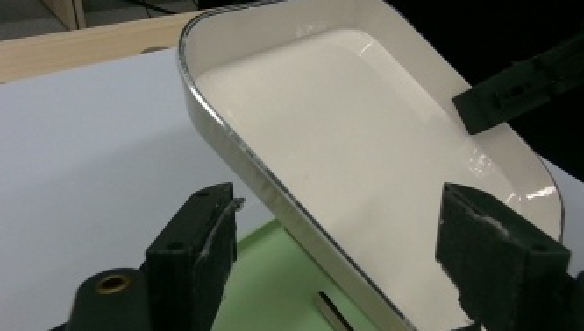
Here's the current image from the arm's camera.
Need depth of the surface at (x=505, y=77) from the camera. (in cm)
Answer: About 19 cm.
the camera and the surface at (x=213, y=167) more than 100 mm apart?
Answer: Yes.
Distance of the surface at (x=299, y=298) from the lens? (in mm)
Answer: About 237 mm.
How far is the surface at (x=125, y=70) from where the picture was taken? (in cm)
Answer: About 36 cm.
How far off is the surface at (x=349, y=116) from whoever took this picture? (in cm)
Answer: About 19 cm.
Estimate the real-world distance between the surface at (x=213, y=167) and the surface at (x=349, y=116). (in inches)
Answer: About 6 in.
